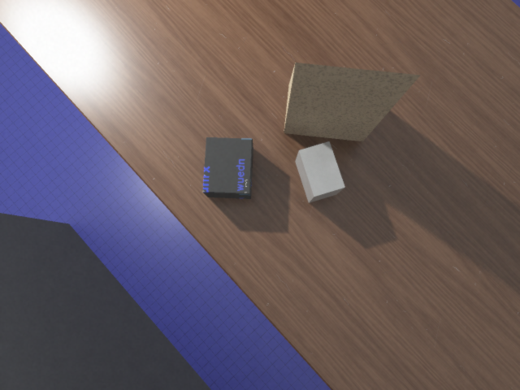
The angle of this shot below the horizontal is 81°.
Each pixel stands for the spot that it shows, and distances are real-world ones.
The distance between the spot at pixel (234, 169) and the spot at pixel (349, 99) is 5.7 inches.
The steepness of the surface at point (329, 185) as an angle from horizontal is 0°.
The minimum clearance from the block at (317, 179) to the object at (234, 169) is 2.0 inches.
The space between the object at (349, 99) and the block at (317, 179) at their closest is 0.8 inches.
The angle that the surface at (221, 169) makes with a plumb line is 90°.
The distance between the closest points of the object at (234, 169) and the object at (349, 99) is 1.6 inches.
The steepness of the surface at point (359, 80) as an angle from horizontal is 90°.
